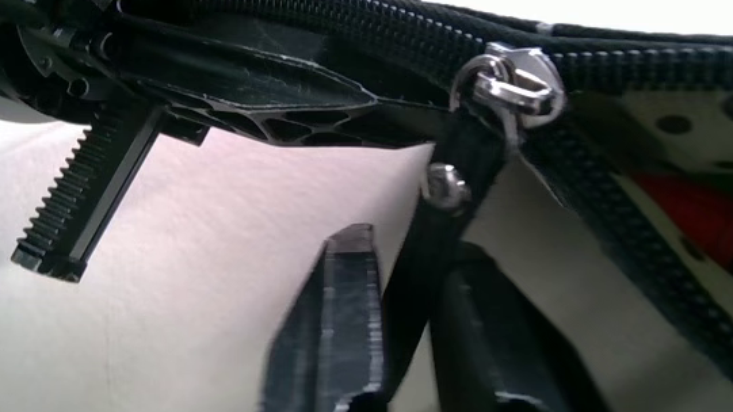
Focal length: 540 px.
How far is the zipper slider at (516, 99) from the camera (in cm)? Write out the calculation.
True span ~ 1.2 cm
Edge pixels: (475, 58), (542, 125)
Apparent span = sqrt((542 - 475)**2 + (125 - 58)**2) = 95 px
Depth = focal length * true span / apparent span = 540 * 1.2 / 95 = 6.8 cm
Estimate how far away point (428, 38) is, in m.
0.075
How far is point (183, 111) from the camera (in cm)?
10.8
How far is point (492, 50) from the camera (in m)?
0.067
